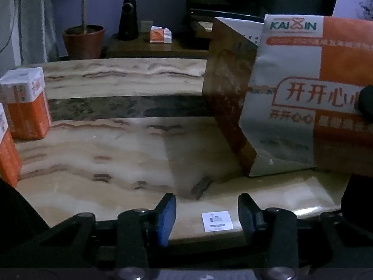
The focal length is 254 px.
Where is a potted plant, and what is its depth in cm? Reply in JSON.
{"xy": [83, 41], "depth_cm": 114.7}
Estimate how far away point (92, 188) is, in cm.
36.8
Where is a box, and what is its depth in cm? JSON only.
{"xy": [230, 89], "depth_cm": 48.6}
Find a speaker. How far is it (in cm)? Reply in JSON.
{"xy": [128, 21], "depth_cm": 133.2}
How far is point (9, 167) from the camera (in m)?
0.314
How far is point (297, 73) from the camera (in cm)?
13.1
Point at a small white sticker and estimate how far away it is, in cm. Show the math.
Position in the image: (217, 221)
Opposite edges: (202, 223), (231, 221)
Span in pixels = sqrt((231 - 202)^2 + (223 - 221)^2) = 29 px
Actual span ≈ 4.3 cm
Distance from the camera = focal length * actual span / span in pixels = 254 * 4.3 / 29 = 37.7 cm
